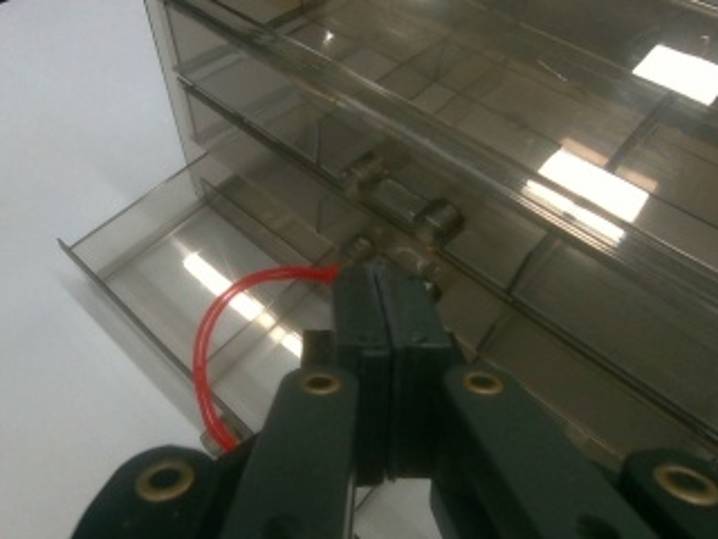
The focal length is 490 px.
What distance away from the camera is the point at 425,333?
0.084m

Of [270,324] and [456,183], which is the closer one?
[456,183]

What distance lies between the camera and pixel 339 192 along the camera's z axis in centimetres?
16.0

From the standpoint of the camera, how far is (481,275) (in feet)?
0.458

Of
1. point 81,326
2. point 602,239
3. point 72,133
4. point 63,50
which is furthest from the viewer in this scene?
point 63,50

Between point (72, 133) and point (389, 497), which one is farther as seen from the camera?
point (72, 133)

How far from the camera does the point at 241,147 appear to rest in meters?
0.188

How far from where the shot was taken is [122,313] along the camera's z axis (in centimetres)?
20.2

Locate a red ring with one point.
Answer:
[218,346]

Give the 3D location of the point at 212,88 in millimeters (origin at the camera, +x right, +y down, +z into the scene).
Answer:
(-55, -67, 178)

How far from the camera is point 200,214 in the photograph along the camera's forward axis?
23.3cm

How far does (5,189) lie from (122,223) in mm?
91

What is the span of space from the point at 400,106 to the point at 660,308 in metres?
0.077

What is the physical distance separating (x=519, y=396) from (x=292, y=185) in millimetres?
128

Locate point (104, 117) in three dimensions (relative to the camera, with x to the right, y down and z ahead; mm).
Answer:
(-148, -88, 273)

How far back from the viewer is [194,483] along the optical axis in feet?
0.182

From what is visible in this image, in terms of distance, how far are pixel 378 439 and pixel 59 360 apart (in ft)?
0.538

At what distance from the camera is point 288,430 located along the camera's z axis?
0.062 meters
